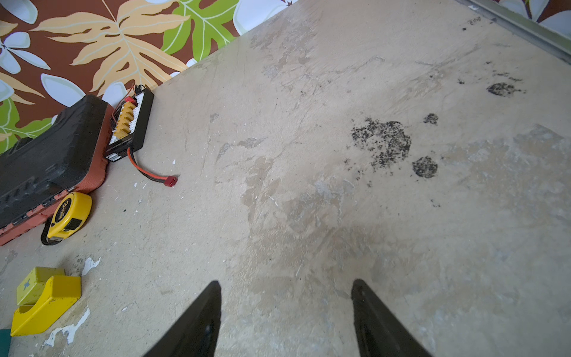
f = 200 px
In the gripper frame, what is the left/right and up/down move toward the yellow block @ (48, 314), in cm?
You'd move 26.9 cm left and 14.6 cm down.

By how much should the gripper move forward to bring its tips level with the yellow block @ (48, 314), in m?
0.081 m or so.

